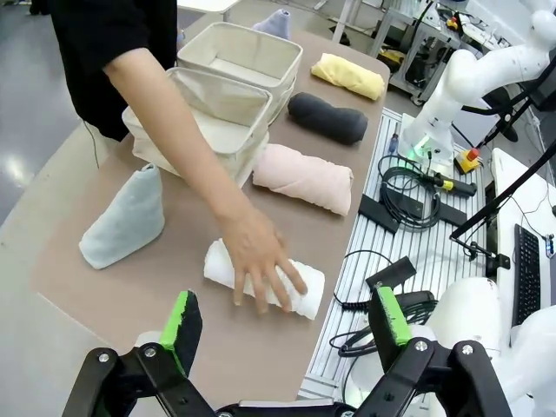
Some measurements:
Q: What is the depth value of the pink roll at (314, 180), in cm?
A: 64.7 cm
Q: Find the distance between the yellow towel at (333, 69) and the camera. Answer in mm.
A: 885 mm
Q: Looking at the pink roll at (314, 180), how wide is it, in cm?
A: 9.4 cm
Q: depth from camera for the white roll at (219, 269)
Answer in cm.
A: 54.2 cm
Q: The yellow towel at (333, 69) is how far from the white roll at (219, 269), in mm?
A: 694 mm
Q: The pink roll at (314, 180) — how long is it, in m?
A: 0.208 m
